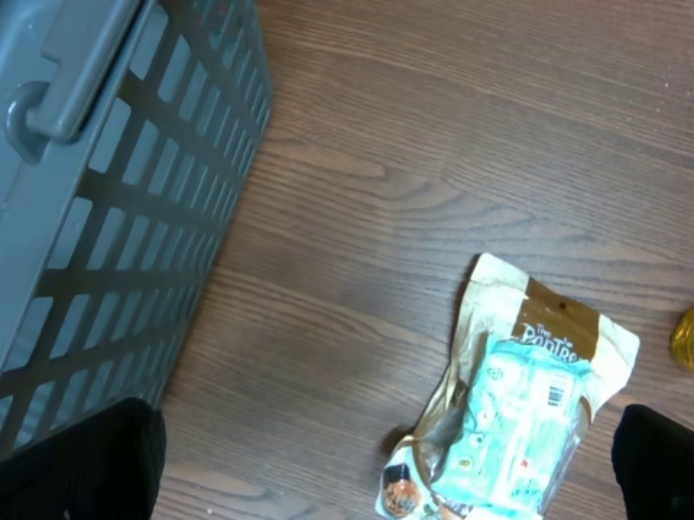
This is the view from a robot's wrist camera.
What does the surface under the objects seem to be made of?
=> It seems to be made of wood, or a material with a wood-grain finish.
Depth reading at the point at (x=360, y=101)?
=> 404mm
What's the depth of the point at (x=302, y=153) in this frame?
=> 404mm
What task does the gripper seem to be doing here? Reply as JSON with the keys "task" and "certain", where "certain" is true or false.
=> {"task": "picking up items from the table, perhaps to put them in the basket", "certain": false}
How far into the scene is the point at (x=551, y=126), counting from the camera?
=> 392mm
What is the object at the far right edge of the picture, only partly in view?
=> a shiny gold-coloured item
